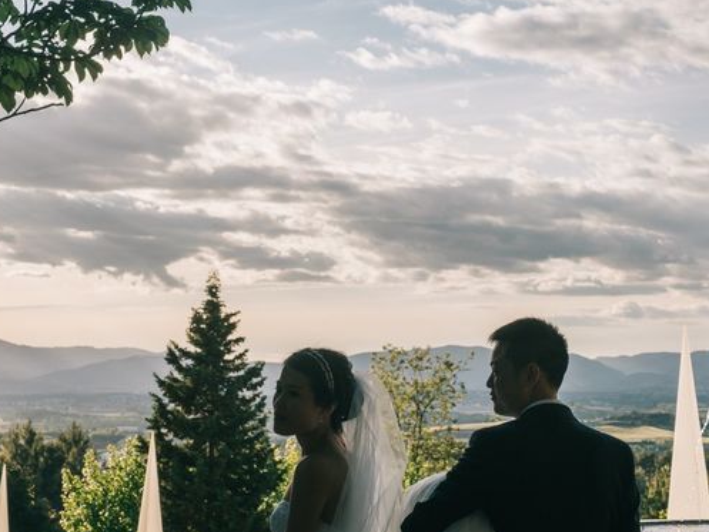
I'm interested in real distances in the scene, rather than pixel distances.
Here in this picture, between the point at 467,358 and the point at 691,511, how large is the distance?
1148cm

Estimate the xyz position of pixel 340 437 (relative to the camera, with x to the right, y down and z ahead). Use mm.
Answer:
(-51, 608, 4146)

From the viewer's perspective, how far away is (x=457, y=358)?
42486mm

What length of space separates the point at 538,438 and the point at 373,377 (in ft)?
3.95

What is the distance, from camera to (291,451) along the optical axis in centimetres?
5413

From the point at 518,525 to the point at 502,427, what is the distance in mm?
292

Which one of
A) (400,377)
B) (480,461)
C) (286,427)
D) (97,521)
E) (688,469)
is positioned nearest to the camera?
(480,461)

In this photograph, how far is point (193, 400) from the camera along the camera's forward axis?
48.6 m

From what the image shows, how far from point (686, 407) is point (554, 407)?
103ft

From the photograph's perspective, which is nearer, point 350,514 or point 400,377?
point 350,514

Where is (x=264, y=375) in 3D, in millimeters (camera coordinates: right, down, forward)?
(-3835, 4690, 49934)

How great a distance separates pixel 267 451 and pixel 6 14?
40170 mm

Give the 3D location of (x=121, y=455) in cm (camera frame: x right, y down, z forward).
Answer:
(-1110, 906, 5591)

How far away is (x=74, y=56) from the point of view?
764 cm

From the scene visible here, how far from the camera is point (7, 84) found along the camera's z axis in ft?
24.9

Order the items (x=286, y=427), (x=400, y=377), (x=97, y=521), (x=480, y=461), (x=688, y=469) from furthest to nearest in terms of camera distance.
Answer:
1. (x=97, y=521)
2. (x=400, y=377)
3. (x=688, y=469)
4. (x=286, y=427)
5. (x=480, y=461)

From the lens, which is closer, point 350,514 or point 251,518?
point 350,514

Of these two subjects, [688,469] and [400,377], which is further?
[400,377]

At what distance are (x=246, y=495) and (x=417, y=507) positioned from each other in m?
43.2

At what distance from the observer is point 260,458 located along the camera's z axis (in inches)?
1822

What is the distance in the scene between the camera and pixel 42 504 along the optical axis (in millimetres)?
56924

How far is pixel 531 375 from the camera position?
3481 mm

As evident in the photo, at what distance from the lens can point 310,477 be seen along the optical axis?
12.8ft
